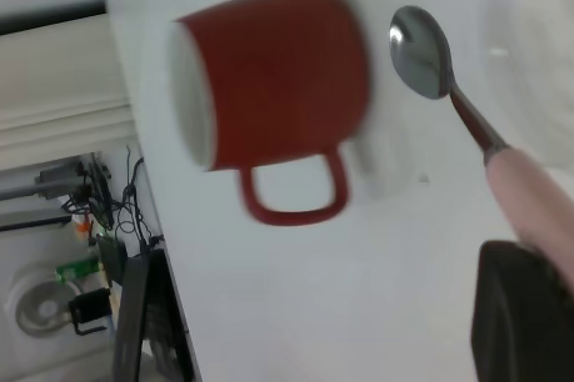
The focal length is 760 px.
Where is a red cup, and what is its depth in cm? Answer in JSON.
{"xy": [269, 64], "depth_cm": 36.2}
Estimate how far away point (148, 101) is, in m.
0.909
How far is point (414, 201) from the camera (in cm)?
37.6
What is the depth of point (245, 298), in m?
0.696
